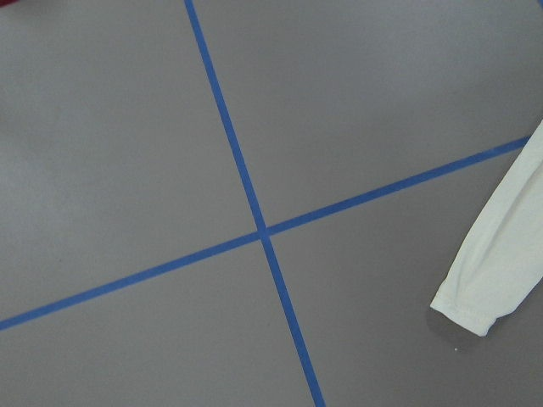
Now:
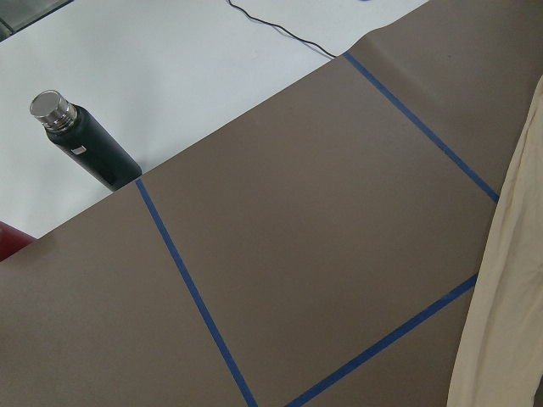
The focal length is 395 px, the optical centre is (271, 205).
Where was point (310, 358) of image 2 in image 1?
[326, 179]
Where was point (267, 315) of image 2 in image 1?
[291, 127]
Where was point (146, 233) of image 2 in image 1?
[171, 12]
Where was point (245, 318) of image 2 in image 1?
[266, 126]
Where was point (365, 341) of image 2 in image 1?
[389, 175]
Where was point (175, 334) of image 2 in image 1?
[186, 125]
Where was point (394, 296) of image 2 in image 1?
[433, 138]
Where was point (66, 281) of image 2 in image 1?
[72, 45]
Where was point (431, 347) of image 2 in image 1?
[457, 196]
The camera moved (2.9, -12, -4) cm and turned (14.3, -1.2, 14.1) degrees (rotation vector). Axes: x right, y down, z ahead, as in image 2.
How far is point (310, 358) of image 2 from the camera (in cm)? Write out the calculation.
In image 1: (326, 179)
Lens distortion: small
Corrected for the turn = (326, 179) rotated by (-14.3, 1.2, -14.1) degrees = (339, 264)
Shift in y = 264 - 358 = -94 px
Pixels from centre = 264 - 205 = 59 px
Depth = (focal length × move down - pixels from centre × move ahead) / shift = (395 × (-12) - 59 × (-4)) / (-94) = (-4740 - (-236)) / (-94) = -4504 / (-94) = 47.9 cm
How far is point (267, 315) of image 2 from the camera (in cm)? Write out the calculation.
In image 1: (291, 127)
Lens distortion: small
Corrected for the turn = (291, 127) rotated by (-14.3, 1.2, -14.1) degrees = (292, 222)
Shift in y = 222 - 315 = -93 px
Pixels from centre = 222 - 205 = 17 px
Depth = (focal length × move down - pixels from centre × move ahead) / shift = (395 × (-12) - 17 × (-4)) / (-93) = (-4740 - (-68)) / (-93) = -4672 / (-93) = 50.2 cm
